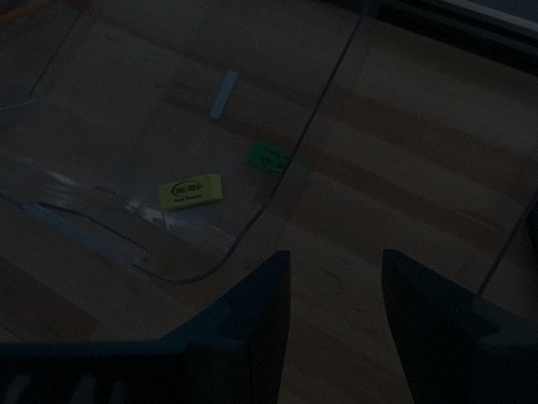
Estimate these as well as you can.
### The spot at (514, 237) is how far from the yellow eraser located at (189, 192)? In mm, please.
242

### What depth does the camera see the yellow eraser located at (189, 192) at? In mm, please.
291

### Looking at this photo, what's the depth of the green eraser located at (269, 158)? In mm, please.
282

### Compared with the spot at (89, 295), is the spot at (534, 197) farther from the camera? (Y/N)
N

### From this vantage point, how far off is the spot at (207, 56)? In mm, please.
325

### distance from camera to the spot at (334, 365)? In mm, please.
248

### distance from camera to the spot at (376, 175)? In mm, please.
270

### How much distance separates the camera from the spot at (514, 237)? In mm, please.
239

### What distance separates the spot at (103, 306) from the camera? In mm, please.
295

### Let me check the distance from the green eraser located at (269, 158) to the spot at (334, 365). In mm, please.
157

